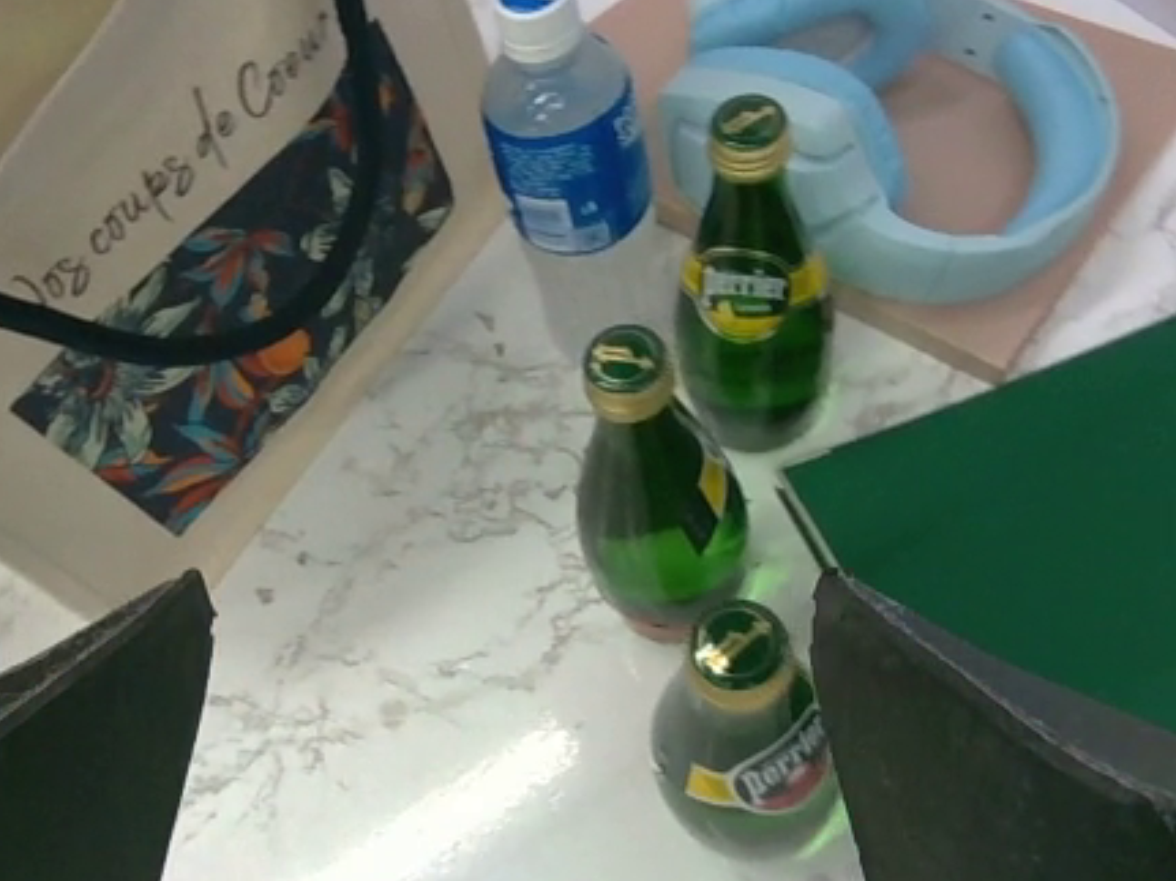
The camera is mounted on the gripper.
[request] Find the true width of the dark green bottle cap at (748, 132). Answer in centimetres.
[reply] 2.6
[request] Depth estimate for the green-capped bottle at (664, 525), please. Answer in centimetres.
[reply] 37.2
[request] how far is the bag at (165, 186) from the green-capped bottle at (664, 525) in real life
Answer in centimetres.
[reply] 22.8
